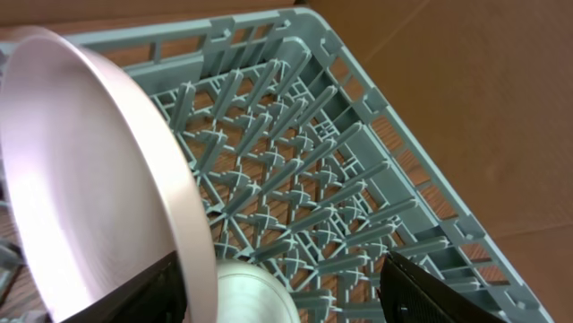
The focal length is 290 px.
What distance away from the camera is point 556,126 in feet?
1.206

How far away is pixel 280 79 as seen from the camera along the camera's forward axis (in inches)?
15.51

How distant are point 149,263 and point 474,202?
508 millimetres

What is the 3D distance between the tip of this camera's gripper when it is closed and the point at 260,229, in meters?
0.208

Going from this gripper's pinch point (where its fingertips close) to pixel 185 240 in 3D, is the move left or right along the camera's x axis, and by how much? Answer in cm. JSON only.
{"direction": "left", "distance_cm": 2.9}

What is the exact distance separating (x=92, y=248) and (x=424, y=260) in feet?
1.235

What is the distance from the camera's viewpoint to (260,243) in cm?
29.9

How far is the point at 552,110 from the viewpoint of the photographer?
0.364 m

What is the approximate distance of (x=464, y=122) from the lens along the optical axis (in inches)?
17.42

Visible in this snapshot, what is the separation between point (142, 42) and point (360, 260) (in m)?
0.270

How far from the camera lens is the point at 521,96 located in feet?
1.247

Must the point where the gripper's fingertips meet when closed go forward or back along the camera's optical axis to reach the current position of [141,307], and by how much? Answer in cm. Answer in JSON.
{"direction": "back", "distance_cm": 2.9}

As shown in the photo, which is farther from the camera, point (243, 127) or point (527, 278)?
point (527, 278)

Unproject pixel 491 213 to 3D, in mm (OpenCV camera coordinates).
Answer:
(334, 85, 463)

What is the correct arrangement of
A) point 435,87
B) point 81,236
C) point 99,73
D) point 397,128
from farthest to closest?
1. point 435,87
2. point 397,128
3. point 81,236
4. point 99,73

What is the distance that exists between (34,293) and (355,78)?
373 millimetres

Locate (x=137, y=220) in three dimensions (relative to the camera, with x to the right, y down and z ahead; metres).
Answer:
(-0.069, 0.028, 0.136)

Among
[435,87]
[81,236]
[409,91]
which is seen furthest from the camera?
[409,91]

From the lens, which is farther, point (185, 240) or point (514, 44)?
point (514, 44)

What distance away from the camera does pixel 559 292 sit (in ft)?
1.441

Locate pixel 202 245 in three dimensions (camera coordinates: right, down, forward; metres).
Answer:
(-0.026, 0.027, 0.091)

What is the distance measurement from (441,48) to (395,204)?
0.247 m

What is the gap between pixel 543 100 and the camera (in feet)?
1.202

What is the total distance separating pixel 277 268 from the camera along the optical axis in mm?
291

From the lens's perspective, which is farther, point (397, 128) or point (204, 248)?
point (397, 128)

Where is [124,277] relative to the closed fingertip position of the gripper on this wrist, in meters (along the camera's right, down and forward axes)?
(-0.086, 0.028, 0.060)

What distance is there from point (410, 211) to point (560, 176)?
21.0cm
